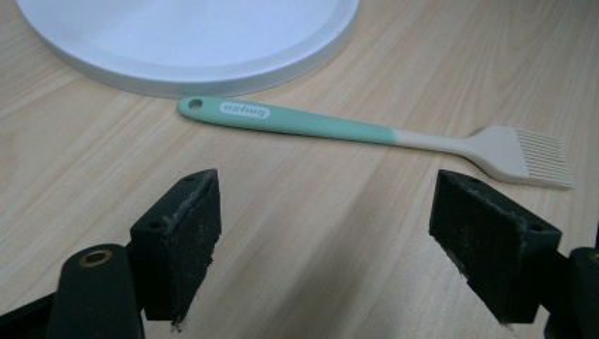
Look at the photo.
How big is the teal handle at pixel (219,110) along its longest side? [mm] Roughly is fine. 108 millimeters
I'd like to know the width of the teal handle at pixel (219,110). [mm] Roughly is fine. 12 millimeters
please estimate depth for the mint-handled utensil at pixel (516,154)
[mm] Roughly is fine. 157 millimeters
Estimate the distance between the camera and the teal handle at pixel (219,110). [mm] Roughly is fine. 149 millimeters
